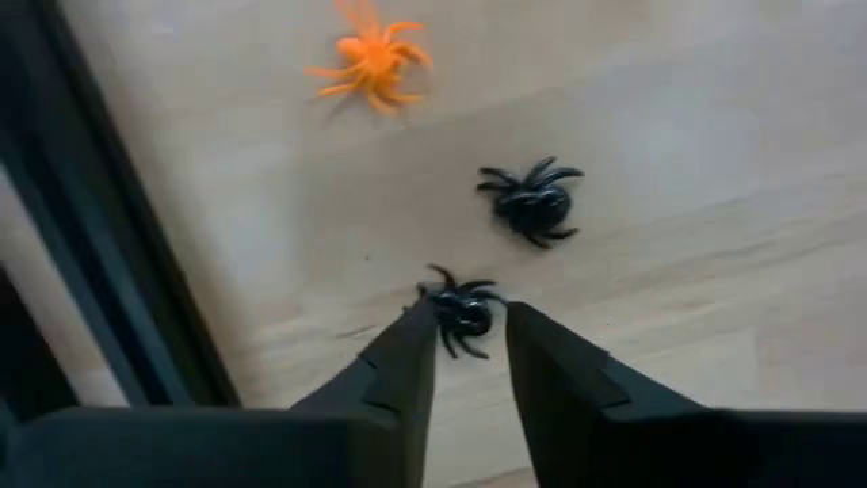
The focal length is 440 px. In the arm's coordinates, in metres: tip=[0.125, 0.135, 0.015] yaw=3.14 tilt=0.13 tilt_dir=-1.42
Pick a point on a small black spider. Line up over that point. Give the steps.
Small black spider: pixel (462, 311)
Spot straight below the gripper: (471, 293)
Error right in the picture ≈ -0.003 m
Error up in the picture ≈ -0.005 m
Picture right, in the arm's axes = (cos(yaw), sin(yaw)) = (cos(3.14), sin(3.14)) = (-1.000, 0.002)
Picture up, in the arm's axes = (-sin(yaw), cos(yaw)) = (-0.002, -1.000)
Move = error right × picture right + error up × picture up = -0.003 × (-1.000, 0.002) + (-0.005) × (-0.002, -1.000) = (0.003, 0.005) m
Target = tip + move = (0.125, 0.135) + (0.003, 0.005) = (0.128, 0.140) m
Length of the move = √(0.003² + 0.005²) = 0.006 m
Lined up before moving (within 0.02 m)? 0.006 < 0.02, so yes
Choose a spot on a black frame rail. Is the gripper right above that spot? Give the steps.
Black frame rail: pixel (110, 258)
Spot straight below the gripper: (471, 293)
Error right in the picture ≈ -0.099 m
Error up in the picture ≈ 0.015 m
Picture right, in the arm's axes = (cos(yaw), sin(yaw)) = (cos(3.14), sin(3.14)) = (-1.000, 0.002)
Picture up, in the arm's axes = (-sin(yaw), cos(yaw)) = (-0.002, -1.000)
Move = error right × picture right + error up × picture up = -0.099 × (-1.000, 0.002) + 0.015 × (-0.002, -1.000) = (0.099, -0.015) m
Target = tip + move = (0.125, 0.135) + (0.099, -0.015) = (0.224, 0.120) m
Length of the move = √(0.099² + (-0.015)²) = 0.100 m
Lined up (within 0.02 m)? 0.100 ≥ 0.02, so no
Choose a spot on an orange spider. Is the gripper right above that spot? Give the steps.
Orange spider: pixel (371, 61)
Spot straight below the gripper: (471, 293)
Error right in the picture ≈ -0.027 m
Error up in the picture ≈ 0.066 m
Picture right, in the arm's axes = (cos(yaw), sin(yaw)) = (cos(3.14), sin(3.14)) = (-1.000, 0.002)
Picture up, in the arm's axes = (-sin(yaw), cos(yaw)) = (-0.002, -1.000)
Move = error right × picture right + error up × picture up = -0.027 × (-1.000, 0.002) + 0.066 × (-0.002, -1.000) = (0.027, -0.066) m
Target = tip + move = (0.125, 0.135) + (0.027, -0.066) = (0.152, 0.069) m
Length of the move = √(0.027² + (-0.066)²) = 0.071 m
Lined up (within 0.02 m)? 0.071 ≥ 0.02, so no
